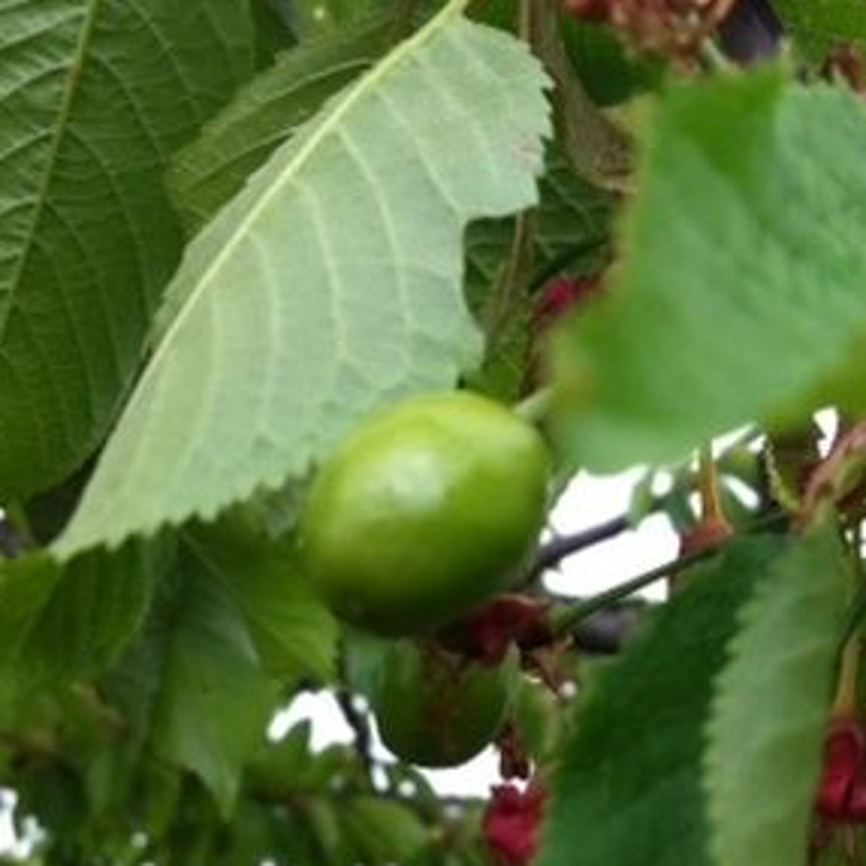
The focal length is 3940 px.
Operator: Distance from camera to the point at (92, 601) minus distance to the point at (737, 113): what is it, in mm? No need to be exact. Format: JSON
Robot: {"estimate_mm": 67}
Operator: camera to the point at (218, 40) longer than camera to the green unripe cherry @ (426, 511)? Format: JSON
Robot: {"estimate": true}
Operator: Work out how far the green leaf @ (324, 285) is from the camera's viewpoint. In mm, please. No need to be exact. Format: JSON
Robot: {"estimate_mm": 245}
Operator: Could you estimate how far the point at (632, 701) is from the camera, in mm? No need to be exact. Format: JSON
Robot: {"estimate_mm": 233}
